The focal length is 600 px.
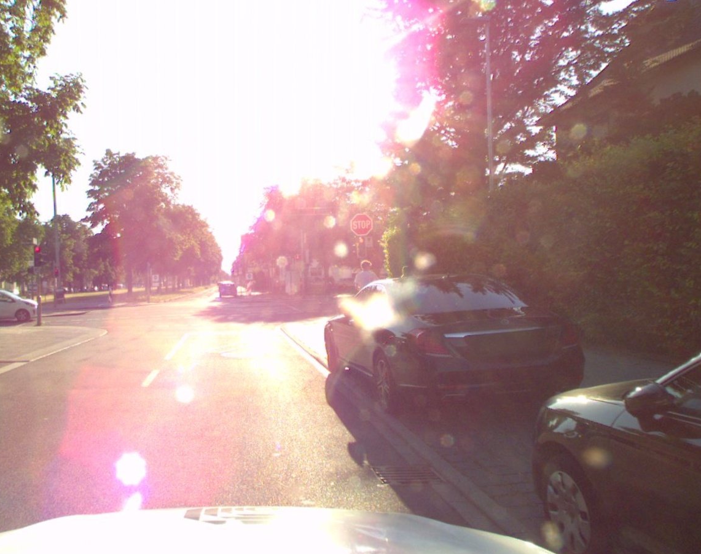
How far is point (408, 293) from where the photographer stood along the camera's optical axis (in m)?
7.06

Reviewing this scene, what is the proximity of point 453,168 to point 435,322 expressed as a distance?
14.2 metres

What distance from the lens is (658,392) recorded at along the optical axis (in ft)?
9.44

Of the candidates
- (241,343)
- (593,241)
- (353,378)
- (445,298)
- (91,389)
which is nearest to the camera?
(445,298)

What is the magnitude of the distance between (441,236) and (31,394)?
40.1 ft

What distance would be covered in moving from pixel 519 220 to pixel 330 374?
5.73 meters

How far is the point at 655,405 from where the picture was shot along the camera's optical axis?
9.34ft

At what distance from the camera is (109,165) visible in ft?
165

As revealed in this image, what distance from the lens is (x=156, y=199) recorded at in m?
51.1

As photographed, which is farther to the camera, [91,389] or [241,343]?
[241,343]

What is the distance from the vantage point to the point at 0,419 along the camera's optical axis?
5708 mm

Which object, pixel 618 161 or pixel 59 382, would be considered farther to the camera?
pixel 618 161

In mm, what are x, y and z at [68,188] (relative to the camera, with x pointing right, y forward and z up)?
(-7790, 15225, 2416)

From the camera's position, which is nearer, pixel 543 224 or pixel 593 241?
pixel 593 241

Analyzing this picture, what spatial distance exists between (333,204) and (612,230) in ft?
130

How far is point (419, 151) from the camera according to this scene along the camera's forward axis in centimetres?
1868

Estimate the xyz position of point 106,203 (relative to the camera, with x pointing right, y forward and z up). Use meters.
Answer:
(-21.36, 48.82, 6.35)

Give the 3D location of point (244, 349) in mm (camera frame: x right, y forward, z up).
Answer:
(-2385, 12831, -1575)

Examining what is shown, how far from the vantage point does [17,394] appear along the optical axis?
7023mm

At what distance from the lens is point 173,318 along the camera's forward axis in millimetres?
23953

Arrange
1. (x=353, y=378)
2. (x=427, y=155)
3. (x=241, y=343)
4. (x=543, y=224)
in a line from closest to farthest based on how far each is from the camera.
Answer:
(x=353, y=378) → (x=543, y=224) → (x=241, y=343) → (x=427, y=155)

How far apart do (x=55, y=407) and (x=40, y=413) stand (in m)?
0.34

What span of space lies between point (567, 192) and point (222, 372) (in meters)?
6.43
